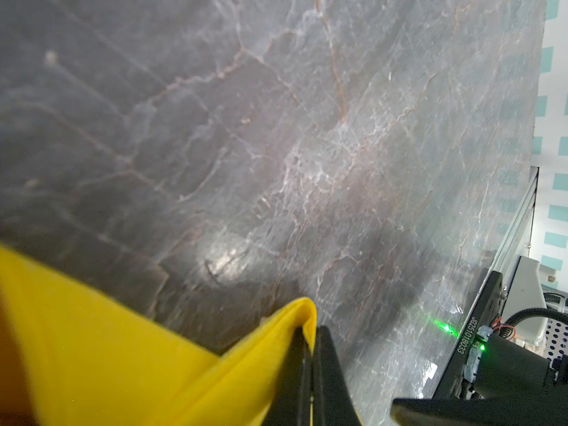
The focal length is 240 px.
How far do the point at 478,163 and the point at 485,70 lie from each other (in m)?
0.067

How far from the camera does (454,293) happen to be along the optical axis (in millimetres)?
204

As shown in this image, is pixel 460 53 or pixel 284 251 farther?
pixel 460 53

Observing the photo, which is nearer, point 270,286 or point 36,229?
point 36,229

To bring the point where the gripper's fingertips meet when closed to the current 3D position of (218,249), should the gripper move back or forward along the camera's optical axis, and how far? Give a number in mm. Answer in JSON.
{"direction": "back", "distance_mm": 22}

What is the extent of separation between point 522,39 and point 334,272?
11.44 inches

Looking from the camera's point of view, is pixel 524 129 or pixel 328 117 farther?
pixel 524 129

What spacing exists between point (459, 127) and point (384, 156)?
3.55 inches

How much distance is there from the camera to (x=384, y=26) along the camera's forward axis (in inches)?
3.68

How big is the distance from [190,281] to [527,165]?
448 mm

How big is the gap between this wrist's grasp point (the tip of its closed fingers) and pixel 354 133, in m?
0.082

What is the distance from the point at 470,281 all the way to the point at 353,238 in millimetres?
209

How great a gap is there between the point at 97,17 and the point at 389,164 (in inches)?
4.31

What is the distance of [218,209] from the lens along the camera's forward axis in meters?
0.070

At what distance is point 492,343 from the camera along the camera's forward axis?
22.4 centimetres

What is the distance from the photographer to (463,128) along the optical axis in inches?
6.07

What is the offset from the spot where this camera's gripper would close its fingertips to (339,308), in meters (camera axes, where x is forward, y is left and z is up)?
(0.016, -0.017, 0.007)

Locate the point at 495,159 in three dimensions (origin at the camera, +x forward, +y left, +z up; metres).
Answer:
(0.209, -0.206, 0.049)

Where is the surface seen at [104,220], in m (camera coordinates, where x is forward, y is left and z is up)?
(0.057, 0.039, -0.001)

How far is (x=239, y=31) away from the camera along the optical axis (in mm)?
64

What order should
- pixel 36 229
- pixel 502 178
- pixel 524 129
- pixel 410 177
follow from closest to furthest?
pixel 36 229 → pixel 410 177 → pixel 502 178 → pixel 524 129

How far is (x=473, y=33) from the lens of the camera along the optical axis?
5.49 inches

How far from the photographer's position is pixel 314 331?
0.090m

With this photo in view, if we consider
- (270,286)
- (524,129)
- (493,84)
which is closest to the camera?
(270,286)

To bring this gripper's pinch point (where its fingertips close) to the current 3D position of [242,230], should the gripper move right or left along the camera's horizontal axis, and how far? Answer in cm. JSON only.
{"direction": "left", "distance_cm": 2.2}

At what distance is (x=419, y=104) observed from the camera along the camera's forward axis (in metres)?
0.118

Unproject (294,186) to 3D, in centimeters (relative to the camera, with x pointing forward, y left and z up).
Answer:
(8.3, -0.4, 0.9)
